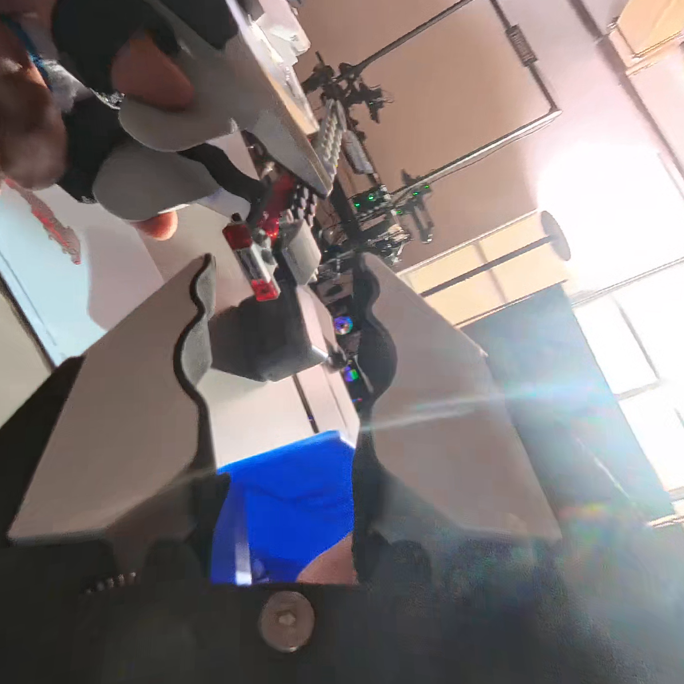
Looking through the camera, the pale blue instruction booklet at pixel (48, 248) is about 223 millimeters away.
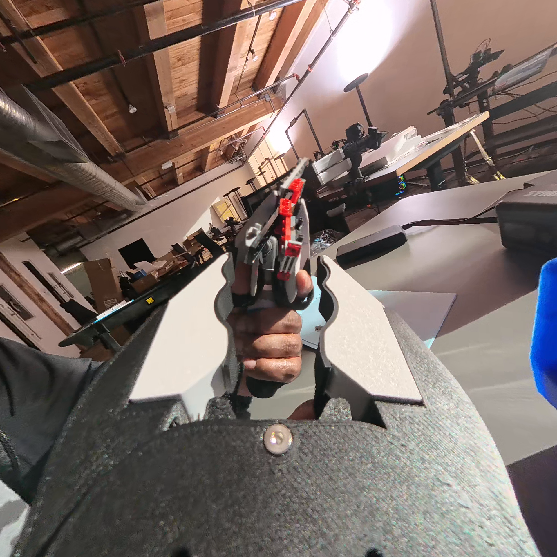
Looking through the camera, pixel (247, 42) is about 4119 millimeters away.
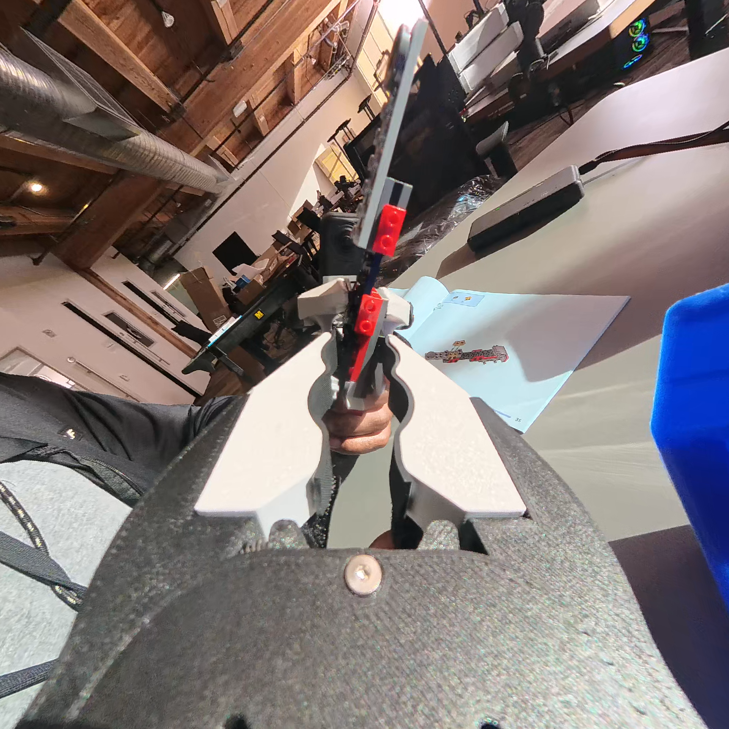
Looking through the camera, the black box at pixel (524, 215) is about 363 millimeters away.
